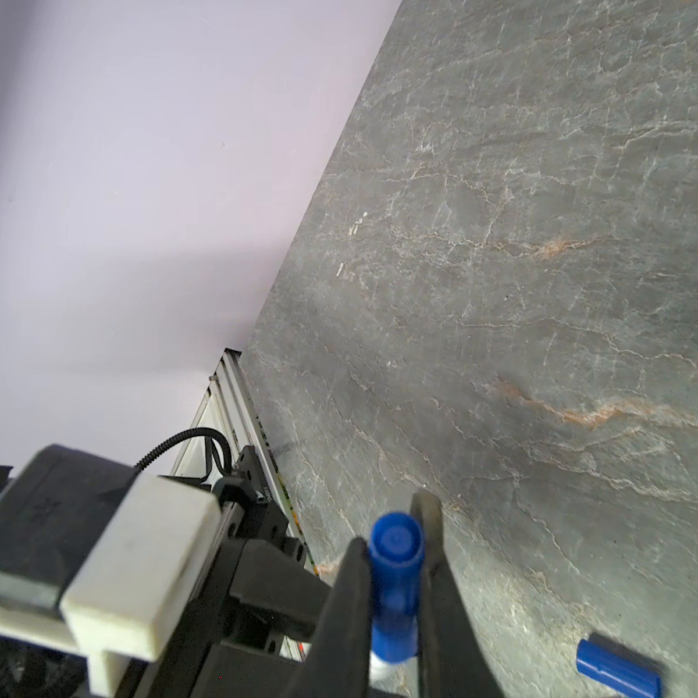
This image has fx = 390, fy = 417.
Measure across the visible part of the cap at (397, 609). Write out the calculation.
Real size ≈ 3.6 cm
Opposite edges: (396, 512), (398, 665)
Size in the image = √((398 − 396)² + (665 − 512)²) = 153 px
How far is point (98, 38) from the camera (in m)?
0.44
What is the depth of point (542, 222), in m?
0.29
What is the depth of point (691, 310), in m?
0.21
